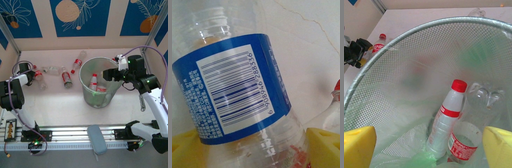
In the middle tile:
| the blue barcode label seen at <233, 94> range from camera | 0.06 m |
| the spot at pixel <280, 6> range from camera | 0.14 m |
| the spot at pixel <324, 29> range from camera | 0.16 m |
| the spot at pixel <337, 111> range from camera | 0.12 m |
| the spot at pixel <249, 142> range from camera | 0.06 m |
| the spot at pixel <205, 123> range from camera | 0.07 m |
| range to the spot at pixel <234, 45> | 0.06 m |
